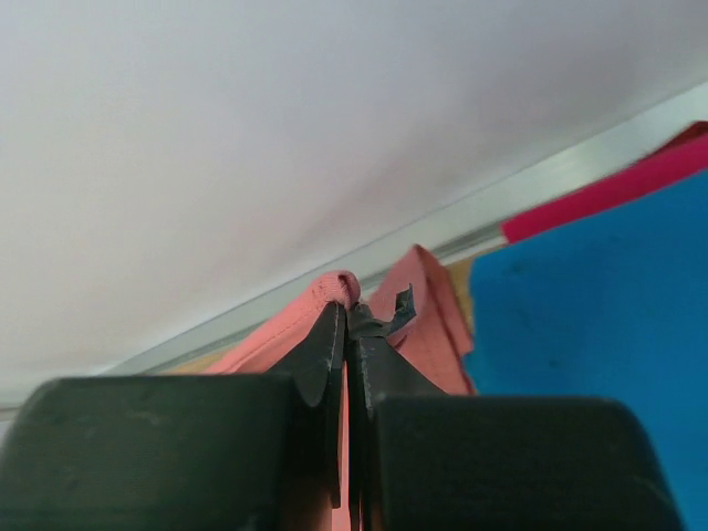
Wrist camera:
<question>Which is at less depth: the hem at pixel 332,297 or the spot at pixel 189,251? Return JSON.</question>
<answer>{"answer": "hem at pixel 332,297"}</answer>
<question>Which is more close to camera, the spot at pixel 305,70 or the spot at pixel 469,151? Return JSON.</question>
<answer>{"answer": "spot at pixel 305,70"}</answer>
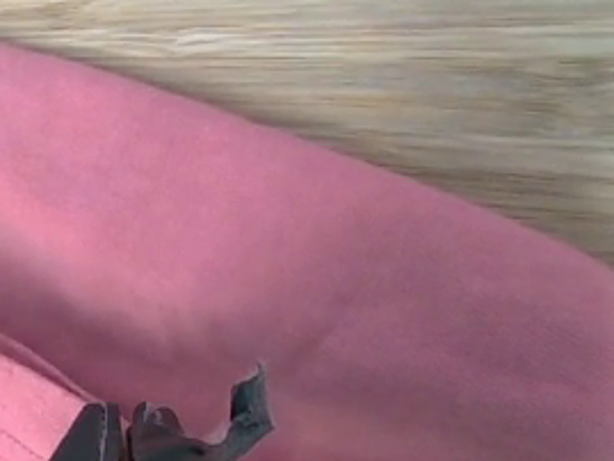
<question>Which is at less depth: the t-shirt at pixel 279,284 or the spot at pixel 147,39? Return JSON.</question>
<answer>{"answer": "t-shirt at pixel 279,284"}</answer>
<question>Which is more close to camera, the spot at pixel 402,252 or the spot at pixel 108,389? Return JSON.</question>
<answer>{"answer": "spot at pixel 402,252"}</answer>
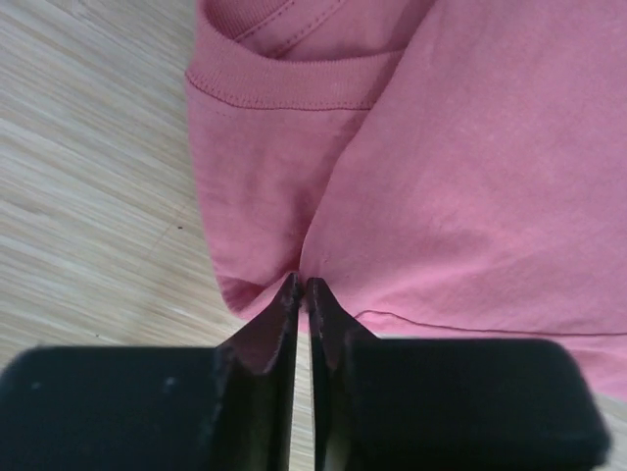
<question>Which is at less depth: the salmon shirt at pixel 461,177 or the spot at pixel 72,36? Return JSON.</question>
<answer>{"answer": "spot at pixel 72,36"}</answer>
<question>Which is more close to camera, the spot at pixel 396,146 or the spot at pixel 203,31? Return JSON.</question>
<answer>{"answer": "spot at pixel 203,31"}</answer>
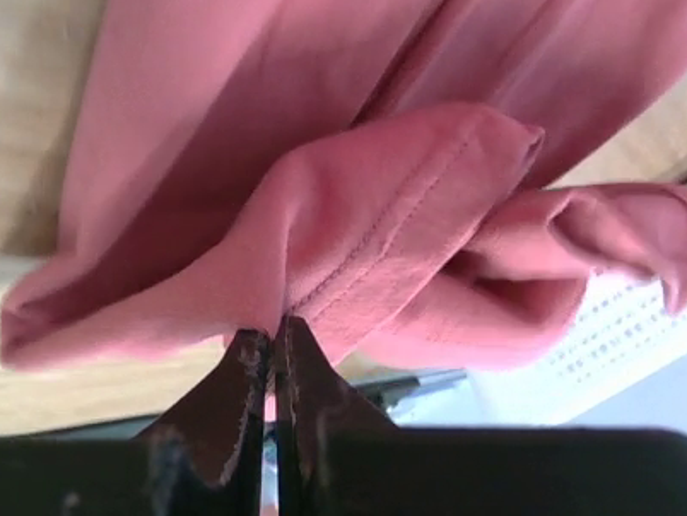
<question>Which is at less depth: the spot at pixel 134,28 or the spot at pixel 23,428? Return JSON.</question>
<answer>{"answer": "spot at pixel 134,28"}</answer>
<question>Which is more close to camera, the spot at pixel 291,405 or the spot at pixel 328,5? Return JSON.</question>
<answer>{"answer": "spot at pixel 291,405"}</answer>
